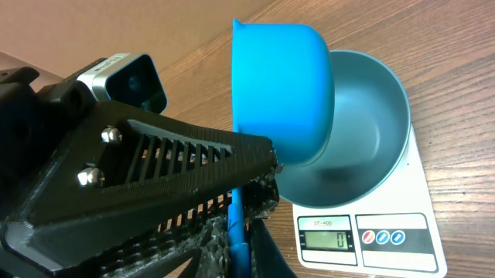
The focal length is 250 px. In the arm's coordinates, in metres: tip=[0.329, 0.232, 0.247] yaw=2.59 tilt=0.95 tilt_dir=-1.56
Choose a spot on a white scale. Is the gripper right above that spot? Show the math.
White scale: at (370, 236)
Going straight down, the gripper lands at: (375, 226)
Error right in the picture ≈ -0.008 m
Error up in the picture ≈ -0.011 m
Picture right, in the arm's axes = (cos(yaw), sin(yaw)) = (cos(2.59), sin(2.59)) = (-0.852, 0.524)
Picture up, in the arm's axes = (-sin(yaw), cos(yaw)) = (-0.524, -0.852)
Move = error right × picture right + error up × picture up = -0.008 × (-0.852, 0.524) + (-0.011) × (-0.524, -0.852) = (0.013, 0.005) m
Goal = tip + move = (0.329, 0.232) + (0.013, 0.005) = (0.342, 0.237) m
Distance to move = √(0.013² + 0.005²) = 0.014 m
Lined up (within 0.02 m)? 0.014 < 0.02, so yes
